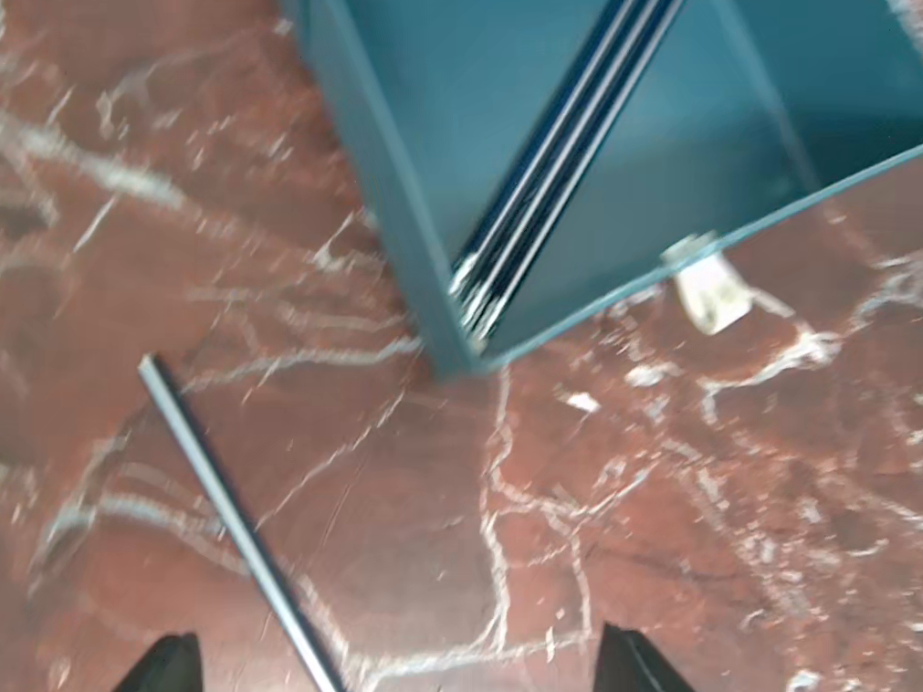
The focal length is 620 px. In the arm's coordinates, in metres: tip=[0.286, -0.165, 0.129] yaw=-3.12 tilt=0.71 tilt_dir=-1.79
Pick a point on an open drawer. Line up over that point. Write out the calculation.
Open drawer: at (470, 50)
Where the gripper would land: (332, 546)
Gap right in the picture: about 0.052 m
Gap up in the picture: about 0.174 m
Picture right, in the arm's axes = (cos(yaw), sin(yaw)) = (cos(-3.12), sin(-3.12)) = (-1.000, -0.022)
Picture up, in the arm's axes = (-sin(yaw), cos(yaw)) = (0.022, -1.000)
Move = gap right * picture right + gap up * picture up = 0.052 * (-1.000, -0.022) + 0.174 * (0.022, -1.000) = (-0.048, -0.175) m
New position = tip + move = (0.286, -0.165) + (-0.048, -0.175) = (0.238, -0.340) m
Length of the move = sqrt((-0.048)^2 + (-0.175)^2) = 0.181 m
Lined up before moving (within 0.02 m)? 0.181 >= 0.02, so no
